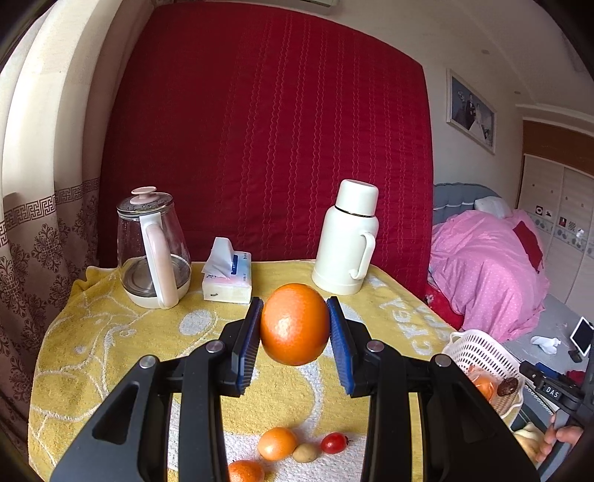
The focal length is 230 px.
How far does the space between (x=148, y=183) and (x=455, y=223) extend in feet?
6.087

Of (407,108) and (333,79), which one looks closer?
(333,79)

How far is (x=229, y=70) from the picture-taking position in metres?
0.762

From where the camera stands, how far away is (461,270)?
3.485ft

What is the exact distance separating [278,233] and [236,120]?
0.518 meters

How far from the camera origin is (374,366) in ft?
0.228

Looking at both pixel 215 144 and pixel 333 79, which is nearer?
pixel 215 144

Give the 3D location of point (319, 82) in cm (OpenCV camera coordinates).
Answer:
(12.3, -78.3, 89.3)

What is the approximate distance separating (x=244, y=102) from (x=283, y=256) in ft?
2.282

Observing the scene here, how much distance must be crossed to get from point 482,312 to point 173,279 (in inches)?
51.57

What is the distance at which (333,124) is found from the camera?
3.130 ft

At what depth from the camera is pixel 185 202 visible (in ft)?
2.742

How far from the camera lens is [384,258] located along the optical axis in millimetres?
1113

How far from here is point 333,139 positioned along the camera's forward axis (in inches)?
38.03

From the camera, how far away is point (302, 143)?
3.048 feet

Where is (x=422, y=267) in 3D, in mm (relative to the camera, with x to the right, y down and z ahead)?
(763, 133, 1209)

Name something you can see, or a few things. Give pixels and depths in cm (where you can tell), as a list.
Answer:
- cherry tomato [333, 442]
- yellow cloth [111, 334]: 25.4 cm
- tissue pack [227, 274]: 41.5 cm
- pale fruit [305, 453]
- red padded panel [278, 148]: 90.5 cm
- cream thermos [347, 241]: 45.6 cm

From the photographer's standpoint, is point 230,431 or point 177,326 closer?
point 230,431
